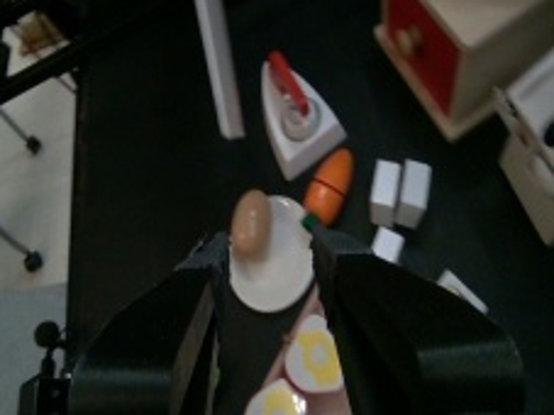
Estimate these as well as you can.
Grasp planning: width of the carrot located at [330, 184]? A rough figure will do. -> 3 cm.
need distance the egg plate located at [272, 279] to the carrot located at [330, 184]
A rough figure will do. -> 10 cm.
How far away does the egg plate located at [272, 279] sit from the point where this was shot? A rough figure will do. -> 41 cm.
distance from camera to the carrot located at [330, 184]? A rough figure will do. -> 39 cm.
